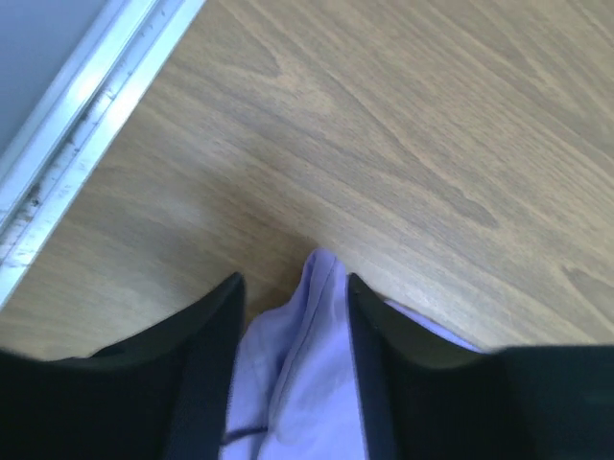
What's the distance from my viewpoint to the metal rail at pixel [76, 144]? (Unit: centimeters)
16.7 cm.

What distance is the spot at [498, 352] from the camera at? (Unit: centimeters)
3.3 cm.

